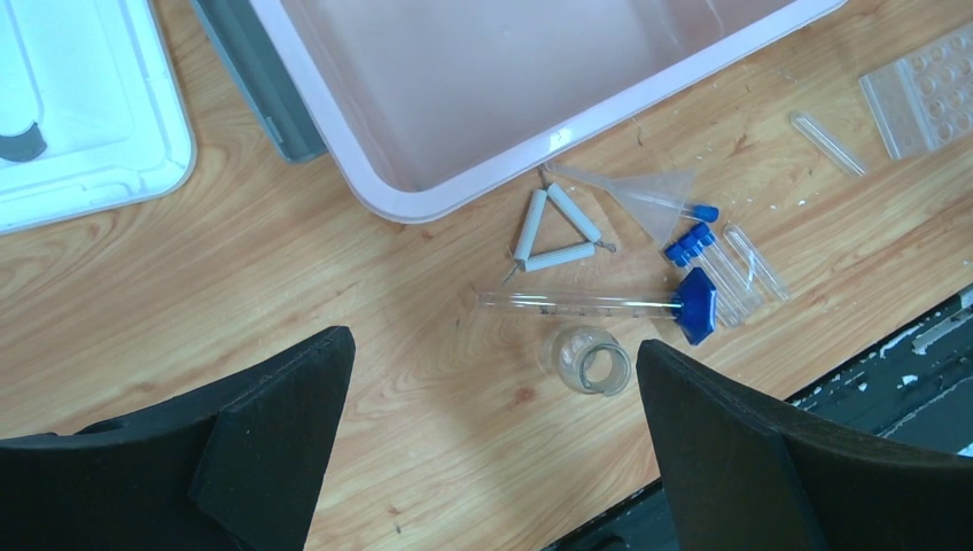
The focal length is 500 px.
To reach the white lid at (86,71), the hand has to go left.
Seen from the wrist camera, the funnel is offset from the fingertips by 0.114 m to the right.
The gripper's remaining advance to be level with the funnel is 0.204 m.
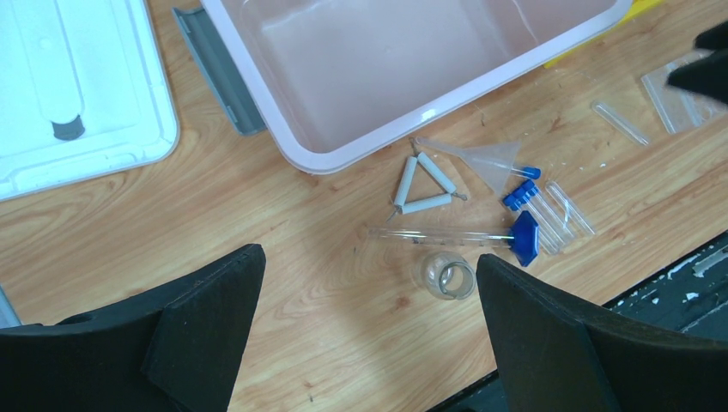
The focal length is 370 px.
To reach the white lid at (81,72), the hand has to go left.
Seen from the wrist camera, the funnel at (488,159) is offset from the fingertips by 0.120 m to the right.
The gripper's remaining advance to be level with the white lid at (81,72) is 0.263 m.
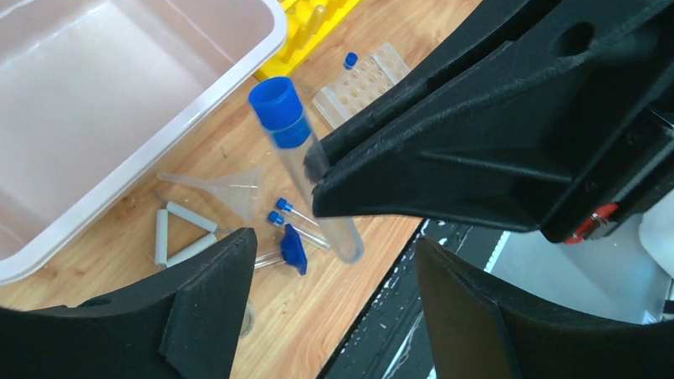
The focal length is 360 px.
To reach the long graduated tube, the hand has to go left.
